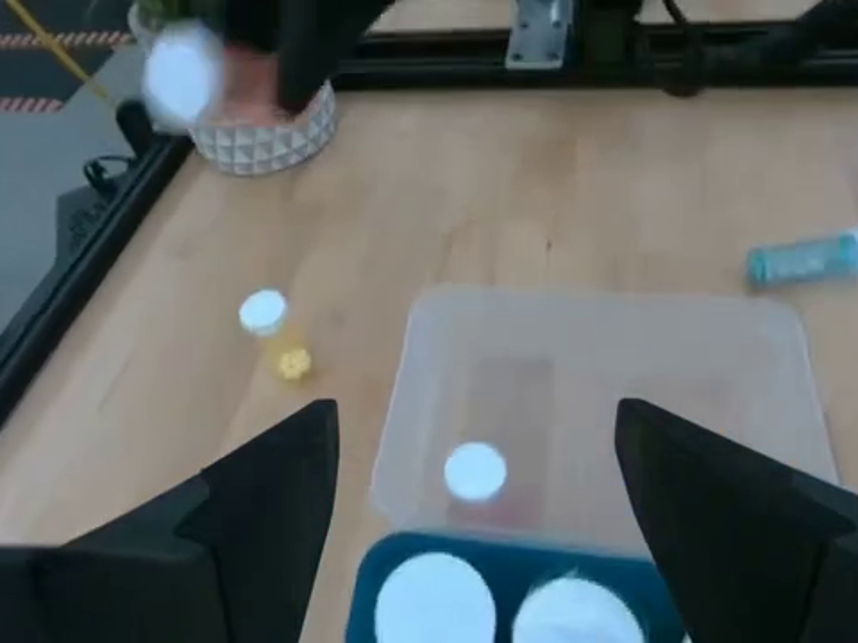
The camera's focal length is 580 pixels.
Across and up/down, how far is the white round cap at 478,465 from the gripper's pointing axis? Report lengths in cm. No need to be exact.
Go 1 cm to the right and 8 cm down.

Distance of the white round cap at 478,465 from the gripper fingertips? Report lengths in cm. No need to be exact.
Around 14 cm, I'd say.

